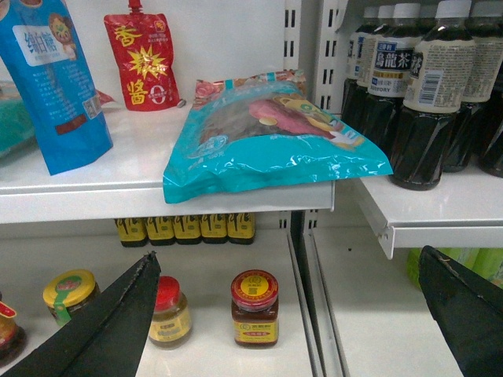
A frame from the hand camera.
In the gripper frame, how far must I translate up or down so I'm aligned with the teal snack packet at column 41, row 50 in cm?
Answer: 3.7 centimetres up
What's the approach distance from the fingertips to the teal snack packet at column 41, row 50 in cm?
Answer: 25.6 centimetres
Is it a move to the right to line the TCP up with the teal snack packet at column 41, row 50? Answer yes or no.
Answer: No
